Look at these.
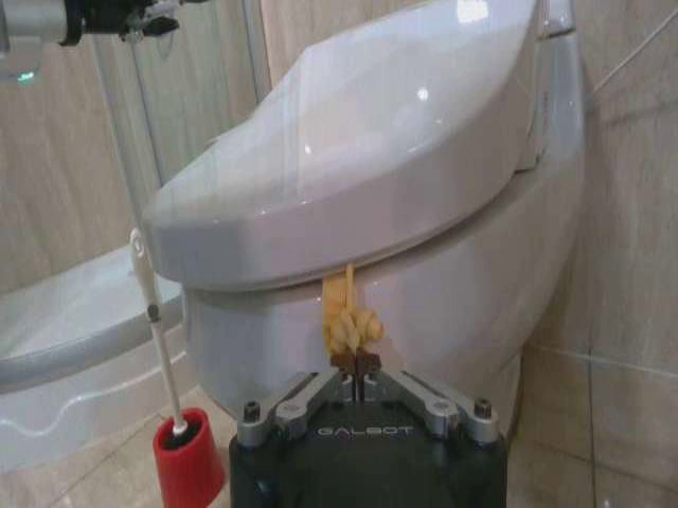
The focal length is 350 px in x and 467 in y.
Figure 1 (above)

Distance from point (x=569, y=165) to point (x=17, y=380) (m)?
Close to 1.02 m.
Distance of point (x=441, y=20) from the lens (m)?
It's 0.46 m away.
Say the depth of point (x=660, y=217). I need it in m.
0.63 m.
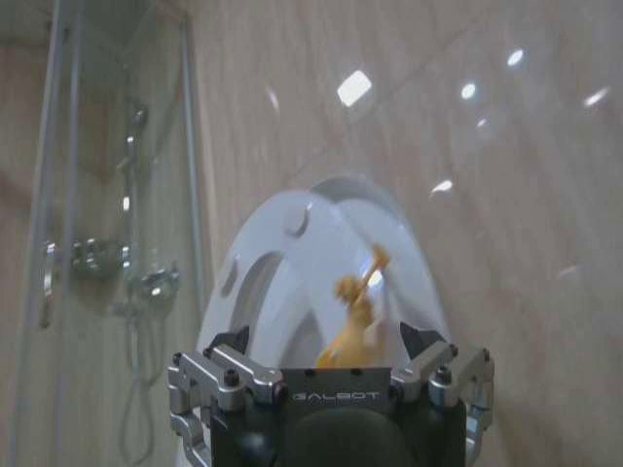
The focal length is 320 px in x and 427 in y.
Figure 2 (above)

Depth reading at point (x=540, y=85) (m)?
Close to 0.51 m.
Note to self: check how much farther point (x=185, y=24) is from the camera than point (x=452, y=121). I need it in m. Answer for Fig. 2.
Looks like 0.78 m.
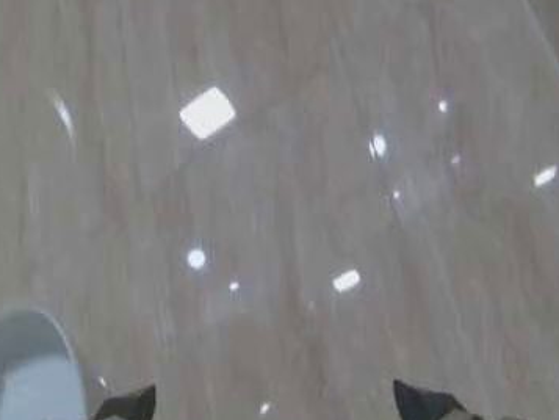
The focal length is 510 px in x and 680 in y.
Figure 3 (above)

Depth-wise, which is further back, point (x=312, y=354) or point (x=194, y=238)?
Point (x=194, y=238) is further away.
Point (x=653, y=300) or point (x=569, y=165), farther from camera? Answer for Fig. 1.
Point (x=653, y=300) is more distant.
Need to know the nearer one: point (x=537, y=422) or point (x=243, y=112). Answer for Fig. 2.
The closer one is point (x=537, y=422).
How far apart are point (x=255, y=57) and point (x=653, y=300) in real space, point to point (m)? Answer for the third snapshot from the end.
Roughly 1.07 m in a straight line.
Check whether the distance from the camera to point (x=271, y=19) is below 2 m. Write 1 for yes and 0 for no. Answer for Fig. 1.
1
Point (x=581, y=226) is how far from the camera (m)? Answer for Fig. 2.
Depth: 0.45 m.
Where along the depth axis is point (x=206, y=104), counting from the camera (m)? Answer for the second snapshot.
That's 1.21 m.
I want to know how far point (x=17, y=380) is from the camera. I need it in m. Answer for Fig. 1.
Around 0.68 m.
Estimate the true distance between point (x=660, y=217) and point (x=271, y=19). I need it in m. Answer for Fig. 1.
My estimate is 0.99 m.
